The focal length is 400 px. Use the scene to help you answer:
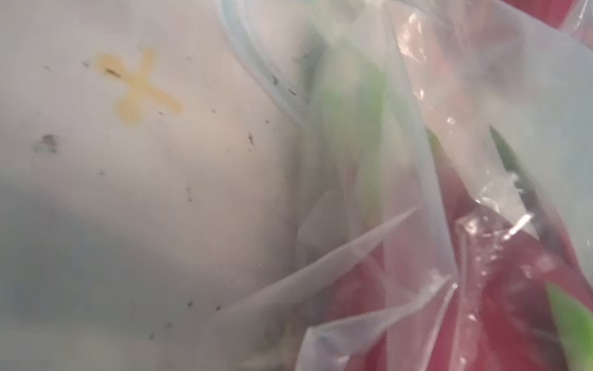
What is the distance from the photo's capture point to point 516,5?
238 millimetres

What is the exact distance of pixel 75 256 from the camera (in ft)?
0.33

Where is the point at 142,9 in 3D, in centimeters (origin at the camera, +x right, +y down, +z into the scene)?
(-4.4, -4.8, 12.7)

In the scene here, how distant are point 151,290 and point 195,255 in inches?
0.61

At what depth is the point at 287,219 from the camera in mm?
149

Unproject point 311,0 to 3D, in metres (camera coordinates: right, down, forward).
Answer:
(0.008, -0.079, 0.190)

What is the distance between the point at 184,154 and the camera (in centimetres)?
12.5

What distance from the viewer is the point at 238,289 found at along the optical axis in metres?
0.13

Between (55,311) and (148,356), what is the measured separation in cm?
2.4

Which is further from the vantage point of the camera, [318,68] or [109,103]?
[318,68]

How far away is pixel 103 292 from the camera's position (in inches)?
3.99

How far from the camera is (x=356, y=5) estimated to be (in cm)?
22.0

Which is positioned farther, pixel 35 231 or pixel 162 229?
pixel 162 229

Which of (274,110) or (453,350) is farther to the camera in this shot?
(274,110)

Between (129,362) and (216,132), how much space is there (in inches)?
2.64

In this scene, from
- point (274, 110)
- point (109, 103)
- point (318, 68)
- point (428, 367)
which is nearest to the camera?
point (428, 367)

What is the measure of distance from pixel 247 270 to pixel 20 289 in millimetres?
58

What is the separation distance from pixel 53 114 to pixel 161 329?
5.5cm

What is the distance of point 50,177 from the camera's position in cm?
10.0

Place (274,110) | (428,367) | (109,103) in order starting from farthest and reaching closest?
(274,110) → (109,103) → (428,367)

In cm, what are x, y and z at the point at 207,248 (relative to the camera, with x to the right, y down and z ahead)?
(-2.6, 1.8, 12.4)

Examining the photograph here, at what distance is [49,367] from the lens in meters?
0.09
